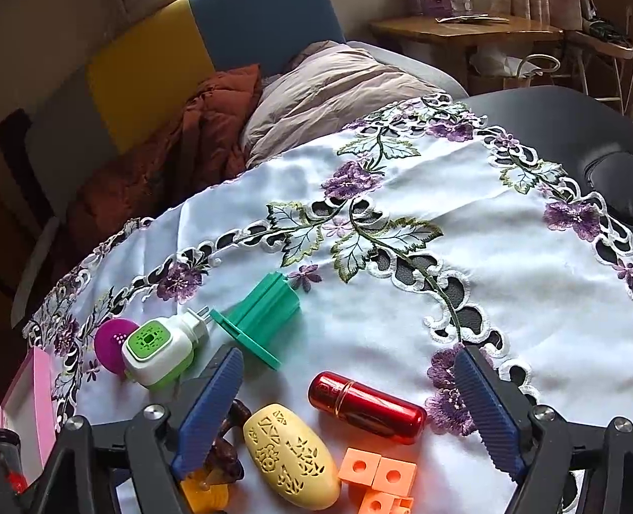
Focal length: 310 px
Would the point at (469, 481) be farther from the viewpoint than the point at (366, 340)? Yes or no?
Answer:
No
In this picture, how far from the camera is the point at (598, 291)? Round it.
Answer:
6 inches
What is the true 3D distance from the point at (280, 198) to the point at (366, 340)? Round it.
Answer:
8 inches
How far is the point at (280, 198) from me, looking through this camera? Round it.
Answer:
14 inches
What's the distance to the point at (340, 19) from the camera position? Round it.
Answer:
36 inches
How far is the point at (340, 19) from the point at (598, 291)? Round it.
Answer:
48 inches
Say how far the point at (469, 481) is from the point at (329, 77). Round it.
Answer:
23 inches
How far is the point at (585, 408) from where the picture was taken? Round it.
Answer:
5 inches
